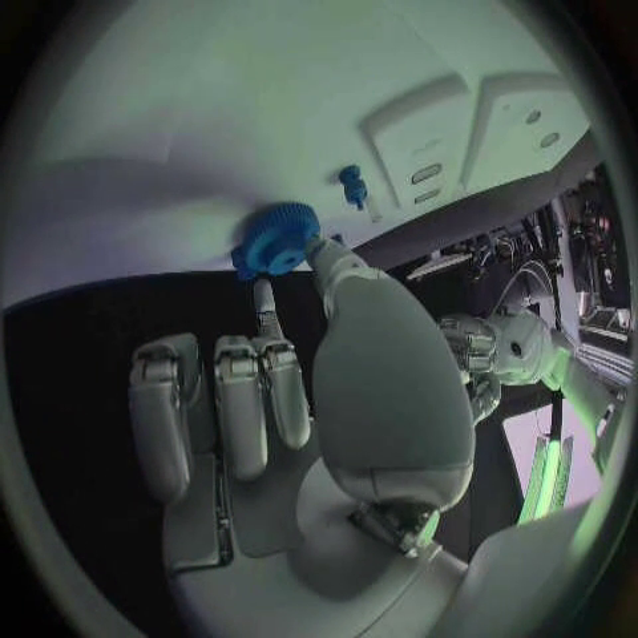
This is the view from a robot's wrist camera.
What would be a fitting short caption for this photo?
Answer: Robot hand gripping a blue gear
What is the depth value of the point at (x=197, y=192)? Reply in plain English.
Answer: The point at (x=197, y=192) sits about 7.0 centimetres away.
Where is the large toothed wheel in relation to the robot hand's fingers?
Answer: It is at the tips of the thumb and a finger, held between them.
Is the distance from the camera to the small blue peg at (x=351, y=184) greater than the distance to the blue gear at (x=275, y=239)?
Answer: No.
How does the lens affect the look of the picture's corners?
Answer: The corners are dark because the round, fisheye-like view is cut off at its rim.
